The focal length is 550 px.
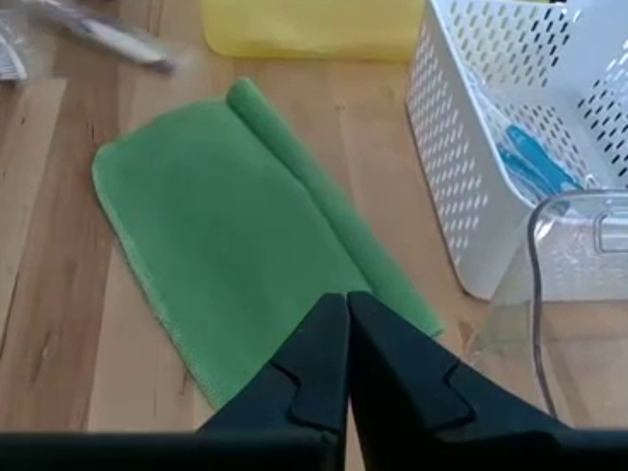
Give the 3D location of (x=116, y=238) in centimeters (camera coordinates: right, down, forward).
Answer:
(-10.4, 0.1, 28.7)

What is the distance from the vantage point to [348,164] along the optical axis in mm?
342

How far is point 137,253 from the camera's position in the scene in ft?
0.922

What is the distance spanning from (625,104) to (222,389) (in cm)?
30.7

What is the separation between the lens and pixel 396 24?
1.253 ft

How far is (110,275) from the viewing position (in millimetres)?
274

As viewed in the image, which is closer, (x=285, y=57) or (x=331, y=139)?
(x=331, y=139)

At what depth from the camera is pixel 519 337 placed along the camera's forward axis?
11.34 inches

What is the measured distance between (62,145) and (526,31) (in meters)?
0.307

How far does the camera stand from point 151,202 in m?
0.299

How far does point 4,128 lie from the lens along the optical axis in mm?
319

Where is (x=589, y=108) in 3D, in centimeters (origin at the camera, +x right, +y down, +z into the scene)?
(19.3, -8.9, 38.7)

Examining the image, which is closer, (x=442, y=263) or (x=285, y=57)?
(x=442, y=263)

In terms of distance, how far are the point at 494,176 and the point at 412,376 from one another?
0.189 metres

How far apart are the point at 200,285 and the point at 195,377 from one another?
47mm

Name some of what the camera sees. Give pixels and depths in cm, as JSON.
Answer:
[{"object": "blue toothbrush", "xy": [529, 166], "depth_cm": 33.8}]

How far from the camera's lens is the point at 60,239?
0.282 metres

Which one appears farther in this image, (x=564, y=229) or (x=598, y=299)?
(x=598, y=299)
